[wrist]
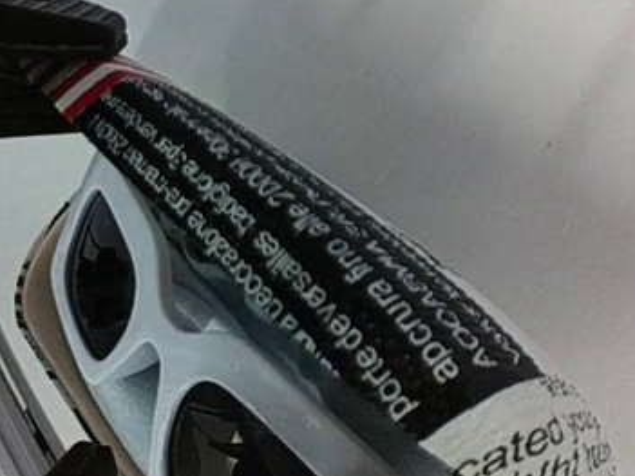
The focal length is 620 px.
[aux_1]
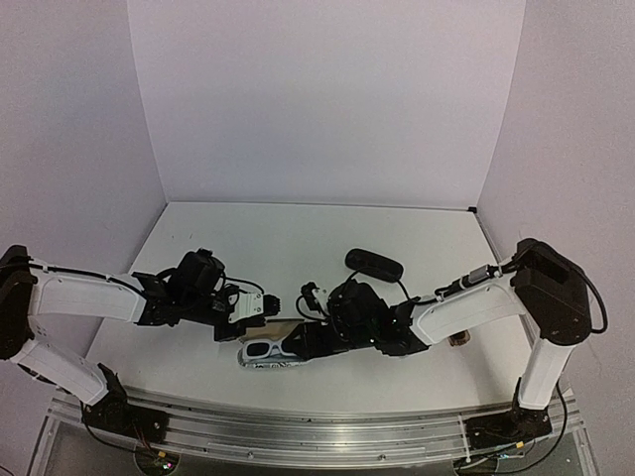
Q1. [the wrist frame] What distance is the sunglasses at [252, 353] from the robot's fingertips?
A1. I'd put it at 0.9 inches.

